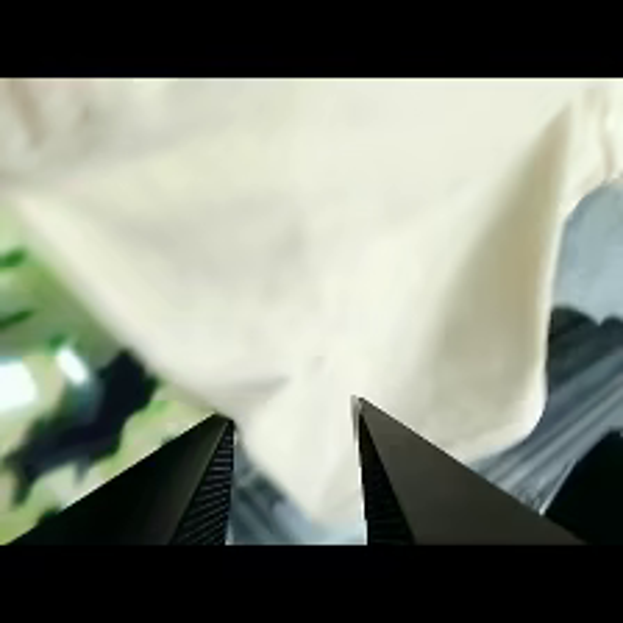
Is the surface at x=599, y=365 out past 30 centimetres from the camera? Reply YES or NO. YES
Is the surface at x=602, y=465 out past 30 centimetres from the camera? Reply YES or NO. YES
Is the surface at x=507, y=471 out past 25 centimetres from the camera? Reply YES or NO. YES
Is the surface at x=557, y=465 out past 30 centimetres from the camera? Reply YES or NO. YES
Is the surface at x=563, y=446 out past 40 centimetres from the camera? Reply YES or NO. YES
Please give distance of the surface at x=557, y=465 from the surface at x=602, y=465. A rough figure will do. 0.06 metres
